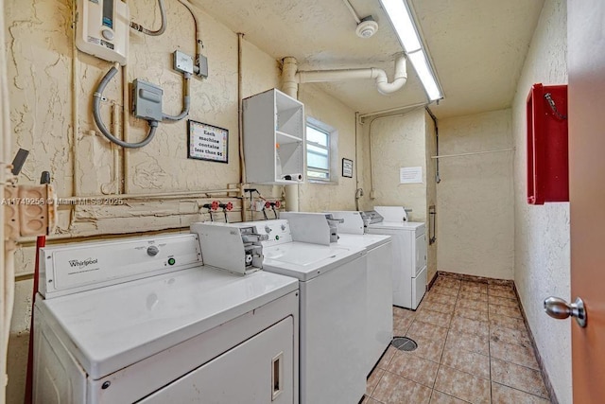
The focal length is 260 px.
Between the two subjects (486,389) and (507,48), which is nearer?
(486,389)

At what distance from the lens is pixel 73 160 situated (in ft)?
4.09

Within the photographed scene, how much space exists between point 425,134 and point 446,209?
138 centimetres

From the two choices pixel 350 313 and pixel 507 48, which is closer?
pixel 350 313

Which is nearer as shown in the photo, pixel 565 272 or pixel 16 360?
pixel 16 360

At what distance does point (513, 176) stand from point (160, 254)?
14.0 feet

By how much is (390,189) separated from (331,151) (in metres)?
1.13

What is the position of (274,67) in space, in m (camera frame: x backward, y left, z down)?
(-2.44, 0.26, -1.25)

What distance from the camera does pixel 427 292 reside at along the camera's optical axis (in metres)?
3.53

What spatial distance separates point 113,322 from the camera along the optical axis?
2.49 ft

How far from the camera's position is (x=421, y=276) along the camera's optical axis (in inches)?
125

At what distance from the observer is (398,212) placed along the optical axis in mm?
3541

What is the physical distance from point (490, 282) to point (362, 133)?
9.48 ft

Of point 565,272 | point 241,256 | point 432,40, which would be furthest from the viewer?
point 432,40

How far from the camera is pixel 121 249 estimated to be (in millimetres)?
1139

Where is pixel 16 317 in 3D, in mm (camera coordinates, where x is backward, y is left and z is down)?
(-1079, 1174, 474)

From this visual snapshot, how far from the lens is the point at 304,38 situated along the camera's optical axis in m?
2.13

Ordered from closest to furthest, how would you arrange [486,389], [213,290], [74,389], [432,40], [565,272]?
[74,389]
[213,290]
[565,272]
[486,389]
[432,40]

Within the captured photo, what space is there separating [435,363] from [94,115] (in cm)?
273

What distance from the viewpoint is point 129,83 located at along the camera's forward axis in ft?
4.73

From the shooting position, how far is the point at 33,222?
0.68m

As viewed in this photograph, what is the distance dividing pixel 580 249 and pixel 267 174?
5.33ft

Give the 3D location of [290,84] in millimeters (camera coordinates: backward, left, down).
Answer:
(-2428, 109, -1083)
